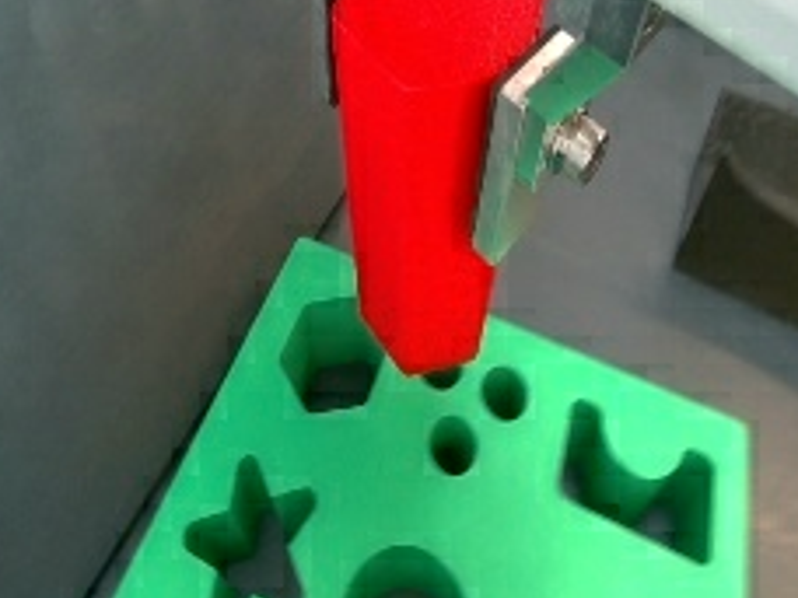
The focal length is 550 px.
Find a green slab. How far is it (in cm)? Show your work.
Position in the image: (579, 526)
Edges: (180, 470), (747, 470)
Size in the image = 747 - 180 = 567 px
Real size ≈ 24.8 cm
Distance = focal length · real size / size in the image = 550 · 24.8 / 567 = 24.1 cm
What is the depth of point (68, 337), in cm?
26.6
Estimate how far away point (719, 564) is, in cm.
21.7
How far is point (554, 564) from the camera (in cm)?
21.9
